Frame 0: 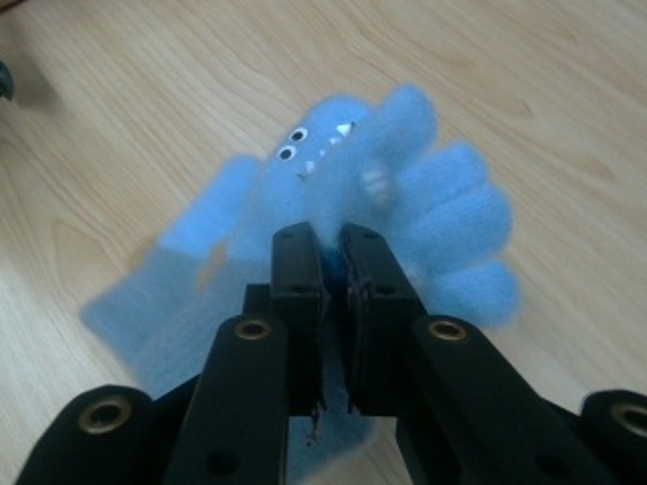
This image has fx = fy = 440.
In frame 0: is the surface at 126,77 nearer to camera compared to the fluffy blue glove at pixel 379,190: nope
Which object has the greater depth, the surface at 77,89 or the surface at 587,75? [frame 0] the surface at 587,75
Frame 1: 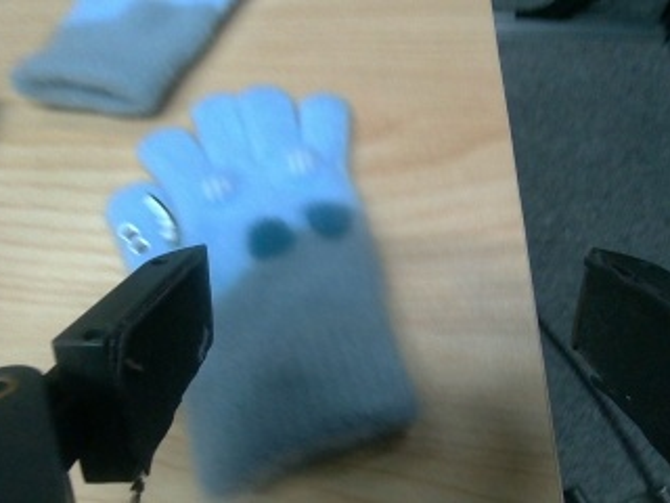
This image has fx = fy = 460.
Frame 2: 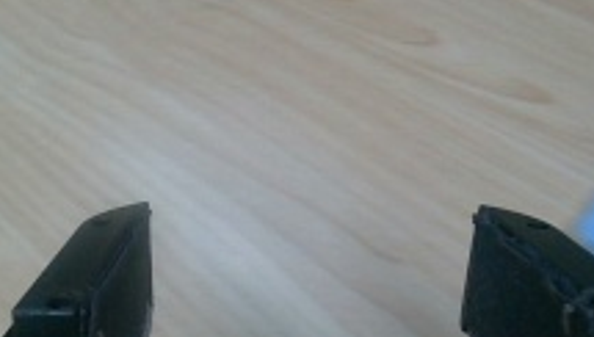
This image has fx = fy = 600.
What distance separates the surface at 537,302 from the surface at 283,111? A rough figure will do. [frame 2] approx. 0.15 m
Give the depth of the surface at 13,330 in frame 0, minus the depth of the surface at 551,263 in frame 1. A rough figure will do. -0.62 m
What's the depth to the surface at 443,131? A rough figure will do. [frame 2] approx. 0.22 m
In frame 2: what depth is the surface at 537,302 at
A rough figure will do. approx. 0.08 m
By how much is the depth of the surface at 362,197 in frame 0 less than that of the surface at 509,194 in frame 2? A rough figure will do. 0.09 m
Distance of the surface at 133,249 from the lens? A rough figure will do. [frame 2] approx. 0.09 m
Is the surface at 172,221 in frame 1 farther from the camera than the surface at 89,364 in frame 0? nope
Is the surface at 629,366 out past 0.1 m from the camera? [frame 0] yep
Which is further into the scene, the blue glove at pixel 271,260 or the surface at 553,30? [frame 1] the surface at 553,30
